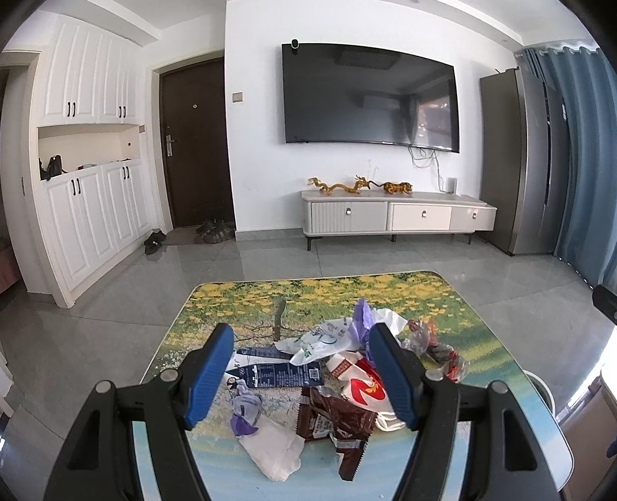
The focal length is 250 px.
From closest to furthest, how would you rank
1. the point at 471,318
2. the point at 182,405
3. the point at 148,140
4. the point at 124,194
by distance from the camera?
the point at 182,405
the point at 471,318
the point at 124,194
the point at 148,140

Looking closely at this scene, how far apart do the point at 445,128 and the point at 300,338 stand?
7.462ft

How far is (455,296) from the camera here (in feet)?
1.504

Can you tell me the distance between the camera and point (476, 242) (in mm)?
1982

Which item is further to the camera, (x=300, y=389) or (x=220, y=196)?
(x=220, y=196)

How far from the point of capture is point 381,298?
0.480m

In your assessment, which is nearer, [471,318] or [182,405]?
[182,405]

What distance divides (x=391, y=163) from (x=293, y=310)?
187.8 cm

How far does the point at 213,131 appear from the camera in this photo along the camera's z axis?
2.277 metres

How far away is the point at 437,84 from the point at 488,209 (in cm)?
123.4

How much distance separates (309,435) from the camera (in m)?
0.217

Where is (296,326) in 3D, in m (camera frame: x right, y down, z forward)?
(-0.021, 0.131, 0.412)

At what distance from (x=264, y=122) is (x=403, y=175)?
1.264 metres

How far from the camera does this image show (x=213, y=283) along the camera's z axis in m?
0.555

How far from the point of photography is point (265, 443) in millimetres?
208

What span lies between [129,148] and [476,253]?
3663 millimetres

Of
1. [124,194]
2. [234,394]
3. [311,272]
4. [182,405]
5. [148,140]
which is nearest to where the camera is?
[182,405]

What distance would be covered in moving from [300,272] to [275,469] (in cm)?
140.3

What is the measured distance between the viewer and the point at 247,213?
207.5cm

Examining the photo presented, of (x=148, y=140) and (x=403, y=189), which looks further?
(x=148, y=140)

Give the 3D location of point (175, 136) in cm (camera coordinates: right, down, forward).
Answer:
(-149.3, -132.3, 227.4)

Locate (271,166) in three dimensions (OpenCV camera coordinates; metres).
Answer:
(-0.300, -0.688, 1.916)

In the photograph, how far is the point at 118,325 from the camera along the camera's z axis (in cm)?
104.8
